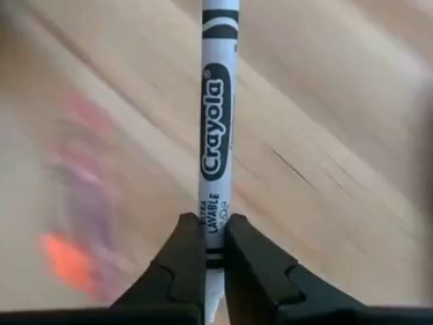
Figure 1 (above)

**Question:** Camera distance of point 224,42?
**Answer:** 0.086 metres

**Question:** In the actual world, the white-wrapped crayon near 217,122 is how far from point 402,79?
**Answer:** 0.103 metres

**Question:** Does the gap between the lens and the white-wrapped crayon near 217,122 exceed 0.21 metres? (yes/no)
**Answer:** no

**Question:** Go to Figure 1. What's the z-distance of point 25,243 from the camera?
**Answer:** 0.170 metres

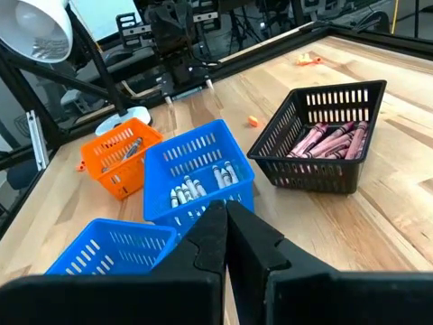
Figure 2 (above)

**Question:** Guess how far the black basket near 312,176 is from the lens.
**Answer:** 0.293 metres

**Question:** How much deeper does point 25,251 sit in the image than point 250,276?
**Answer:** 0.324 metres

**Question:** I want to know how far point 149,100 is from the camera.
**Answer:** 0.716 metres

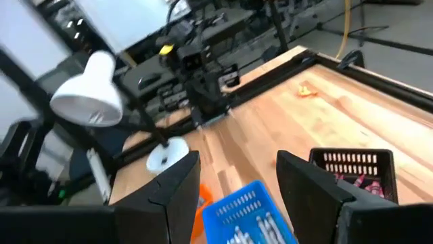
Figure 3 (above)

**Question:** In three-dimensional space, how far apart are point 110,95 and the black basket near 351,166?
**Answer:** 0.455 metres

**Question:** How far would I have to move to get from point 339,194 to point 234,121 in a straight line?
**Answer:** 0.573 metres

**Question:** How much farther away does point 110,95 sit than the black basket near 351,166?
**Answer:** 0.076 metres

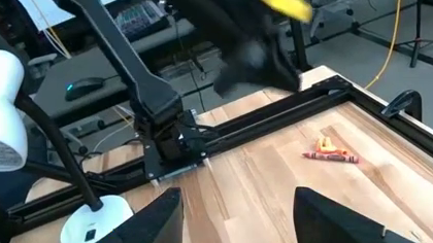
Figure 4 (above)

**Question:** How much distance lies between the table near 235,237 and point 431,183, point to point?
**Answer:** 0.277 metres

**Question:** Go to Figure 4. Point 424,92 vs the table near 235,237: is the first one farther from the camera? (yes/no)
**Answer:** yes

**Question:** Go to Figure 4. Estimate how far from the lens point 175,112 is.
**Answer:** 0.607 metres

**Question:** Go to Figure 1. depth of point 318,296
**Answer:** 0.063 metres

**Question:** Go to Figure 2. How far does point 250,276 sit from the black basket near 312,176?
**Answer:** 0.238 metres

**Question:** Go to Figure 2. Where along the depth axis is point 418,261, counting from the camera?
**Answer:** 0.222 metres

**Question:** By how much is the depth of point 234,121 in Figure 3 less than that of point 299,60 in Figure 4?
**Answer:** 2.174 metres

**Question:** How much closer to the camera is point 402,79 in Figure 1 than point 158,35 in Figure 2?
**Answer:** 0.338 metres

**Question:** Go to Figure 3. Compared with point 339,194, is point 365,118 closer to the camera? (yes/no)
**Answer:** no

